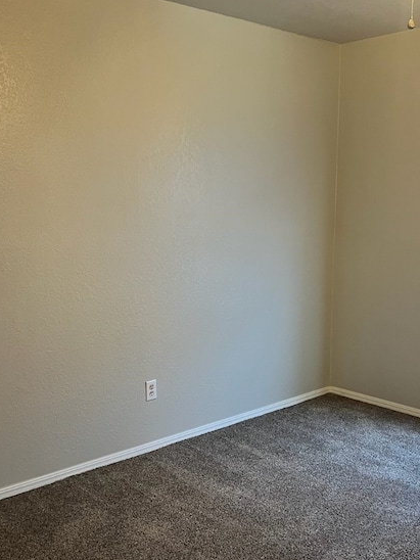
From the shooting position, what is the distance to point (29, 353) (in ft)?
10.4

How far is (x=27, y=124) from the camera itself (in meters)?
3.08

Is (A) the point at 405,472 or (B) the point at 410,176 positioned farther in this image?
(B) the point at 410,176

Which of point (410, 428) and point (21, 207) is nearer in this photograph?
point (21, 207)

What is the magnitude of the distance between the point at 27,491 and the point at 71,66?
2.06 meters

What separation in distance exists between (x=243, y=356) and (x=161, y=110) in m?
1.57

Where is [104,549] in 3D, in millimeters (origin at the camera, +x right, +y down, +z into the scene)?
(-437, 1119, 2649)

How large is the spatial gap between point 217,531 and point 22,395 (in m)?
1.15

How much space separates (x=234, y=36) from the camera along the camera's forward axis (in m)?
3.84

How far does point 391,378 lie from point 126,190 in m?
2.21

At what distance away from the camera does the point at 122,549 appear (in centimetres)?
264

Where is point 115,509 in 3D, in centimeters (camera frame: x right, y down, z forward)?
(-44, 107, 299)

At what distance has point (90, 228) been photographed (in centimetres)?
334

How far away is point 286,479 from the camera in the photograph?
3.26 meters

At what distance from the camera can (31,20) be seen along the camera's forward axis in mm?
3062

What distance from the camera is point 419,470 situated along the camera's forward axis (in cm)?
333

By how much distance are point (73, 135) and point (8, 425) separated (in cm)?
143

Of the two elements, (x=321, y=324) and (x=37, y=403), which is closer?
(x=37, y=403)

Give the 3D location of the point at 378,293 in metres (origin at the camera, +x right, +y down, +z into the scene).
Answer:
(1.16, 0.09, 4.38)

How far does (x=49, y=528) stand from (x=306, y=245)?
97.6 inches

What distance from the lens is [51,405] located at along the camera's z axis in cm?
328
